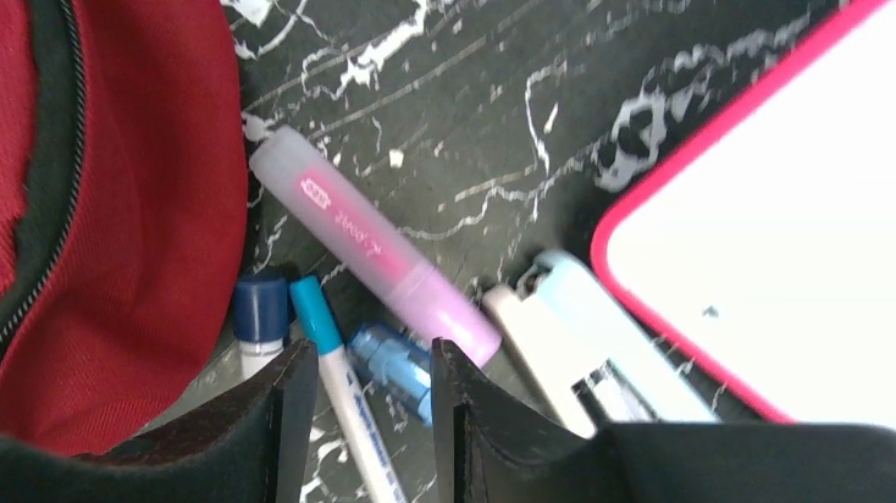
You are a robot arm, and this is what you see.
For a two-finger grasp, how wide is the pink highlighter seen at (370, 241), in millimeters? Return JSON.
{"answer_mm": 24}
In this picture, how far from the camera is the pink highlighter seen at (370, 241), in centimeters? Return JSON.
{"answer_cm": 20}
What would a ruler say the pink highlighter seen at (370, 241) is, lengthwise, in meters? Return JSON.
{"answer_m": 0.12}
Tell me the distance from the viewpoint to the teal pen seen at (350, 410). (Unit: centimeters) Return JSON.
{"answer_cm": 21}
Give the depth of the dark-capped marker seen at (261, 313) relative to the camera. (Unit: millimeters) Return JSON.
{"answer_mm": 195}
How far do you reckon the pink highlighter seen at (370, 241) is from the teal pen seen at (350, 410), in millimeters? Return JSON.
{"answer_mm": 69}
